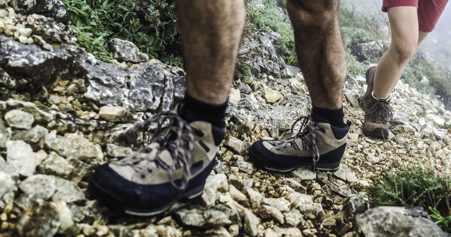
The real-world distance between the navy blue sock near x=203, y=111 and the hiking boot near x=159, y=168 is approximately 0.135 m.
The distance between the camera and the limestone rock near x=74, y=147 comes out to 0.726 m.
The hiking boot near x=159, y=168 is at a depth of 0.667 m.
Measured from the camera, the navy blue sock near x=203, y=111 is 0.682 m away.
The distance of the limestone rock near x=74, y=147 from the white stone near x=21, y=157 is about 0.102 m.
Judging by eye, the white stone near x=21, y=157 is 0.649 m from the camera.
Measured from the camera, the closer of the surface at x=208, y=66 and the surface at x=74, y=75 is the surface at x=208, y=66.
